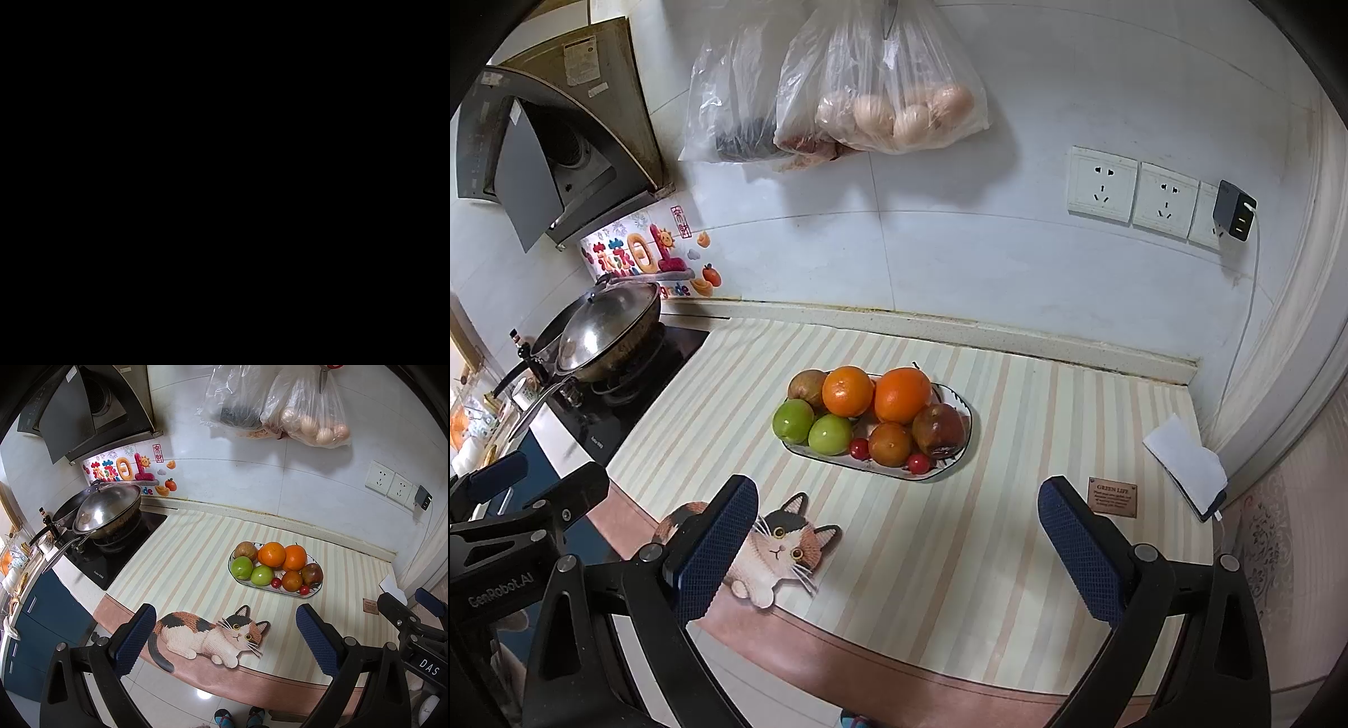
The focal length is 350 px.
From where the picture was taken, pixel <1162, 351> is about forty-six centimetres away.
The Euclidean distance from the striped mat @ <955, 537> to the mat tag @ <1112, 498> measures twenty-one centimetres.
From the lens, the mat tag @ <1112, 498> is about thirty-seven centimetres away.
